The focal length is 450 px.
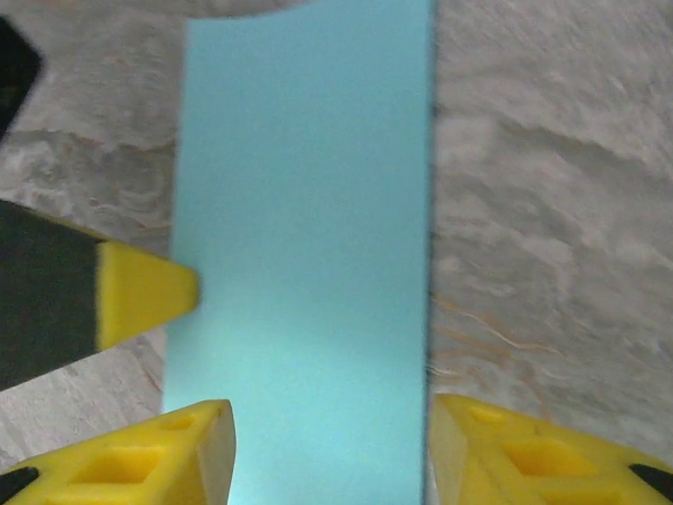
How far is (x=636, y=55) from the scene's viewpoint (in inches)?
4.38

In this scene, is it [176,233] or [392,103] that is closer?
[392,103]

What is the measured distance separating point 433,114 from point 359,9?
51 millimetres

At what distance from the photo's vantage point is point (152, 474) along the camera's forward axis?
64 millimetres

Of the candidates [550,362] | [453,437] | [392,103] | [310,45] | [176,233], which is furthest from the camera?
[176,233]

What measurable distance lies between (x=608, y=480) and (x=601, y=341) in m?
0.06

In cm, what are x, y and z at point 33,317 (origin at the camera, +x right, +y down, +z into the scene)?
(-9.3, 2.0, 13.7)

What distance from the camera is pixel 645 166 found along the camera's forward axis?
110 millimetres

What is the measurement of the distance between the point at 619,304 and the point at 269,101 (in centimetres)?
14.2

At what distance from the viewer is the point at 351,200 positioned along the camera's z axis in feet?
0.52

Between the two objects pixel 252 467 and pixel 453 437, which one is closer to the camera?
pixel 453 437

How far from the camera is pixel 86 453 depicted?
2.71 inches

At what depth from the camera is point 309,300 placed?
0.17 meters

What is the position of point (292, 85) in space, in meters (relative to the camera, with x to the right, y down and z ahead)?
(-0.017, -0.066, 0.177)

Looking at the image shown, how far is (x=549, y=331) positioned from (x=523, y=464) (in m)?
0.06

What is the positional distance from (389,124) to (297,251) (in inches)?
2.25

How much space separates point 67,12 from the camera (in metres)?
0.30

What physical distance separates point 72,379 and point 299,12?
256 millimetres

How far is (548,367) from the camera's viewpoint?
0.399 ft

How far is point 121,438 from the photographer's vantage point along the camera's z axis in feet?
0.24

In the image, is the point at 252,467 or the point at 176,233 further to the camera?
the point at 176,233

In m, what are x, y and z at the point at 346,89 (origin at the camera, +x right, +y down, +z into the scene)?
(0.004, -0.059, 0.162)

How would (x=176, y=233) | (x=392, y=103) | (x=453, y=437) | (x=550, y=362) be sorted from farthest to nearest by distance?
1. (x=176, y=233)
2. (x=392, y=103)
3. (x=550, y=362)
4. (x=453, y=437)
